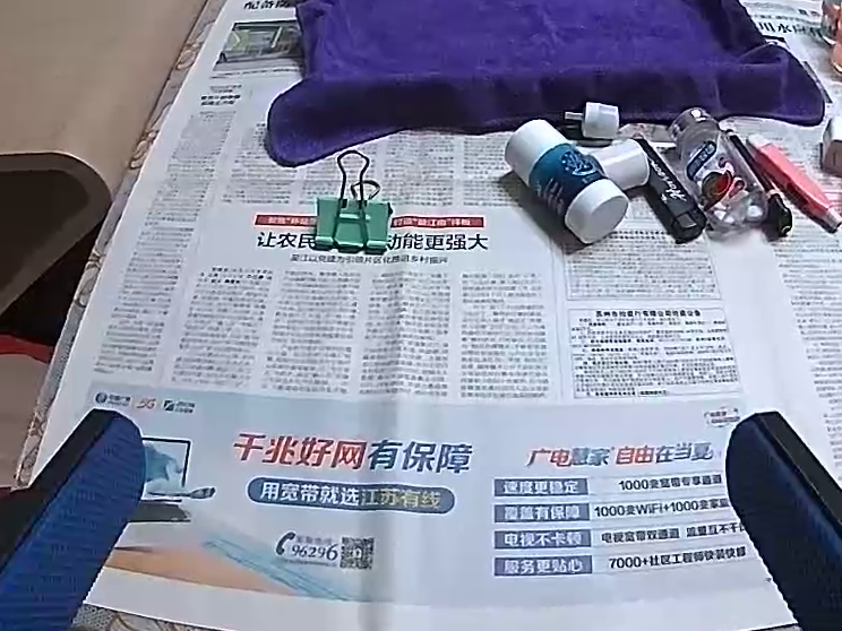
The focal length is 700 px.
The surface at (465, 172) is 0 millimeters above the table.
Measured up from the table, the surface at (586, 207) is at 28 millimeters.
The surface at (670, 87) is 25 millimeters above the table.
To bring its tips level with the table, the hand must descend 173 millimeters.
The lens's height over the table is 294 millimeters.
